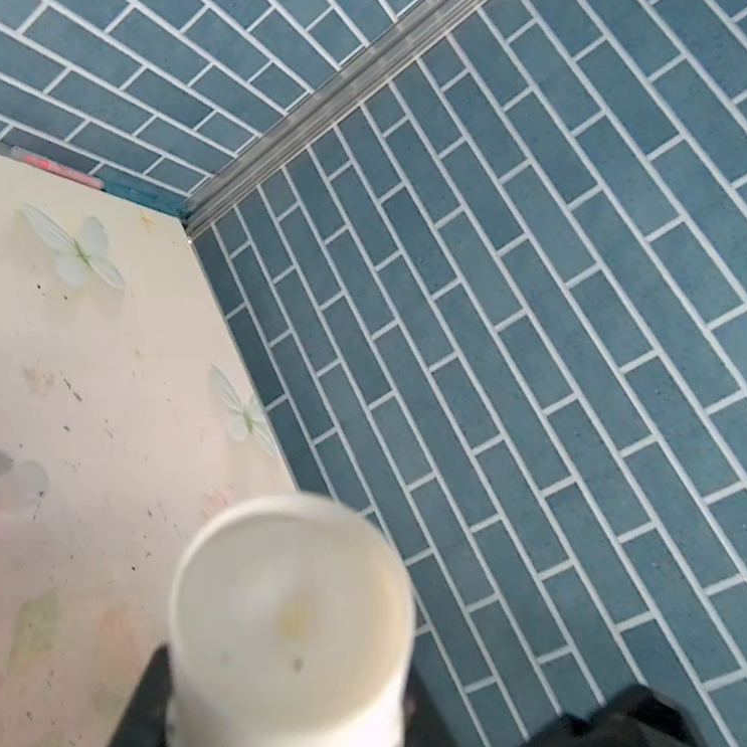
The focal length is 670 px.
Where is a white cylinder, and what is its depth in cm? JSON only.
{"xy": [291, 604], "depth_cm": 6.5}
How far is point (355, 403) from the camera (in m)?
0.780
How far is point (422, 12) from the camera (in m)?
0.762
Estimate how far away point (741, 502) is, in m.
0.597
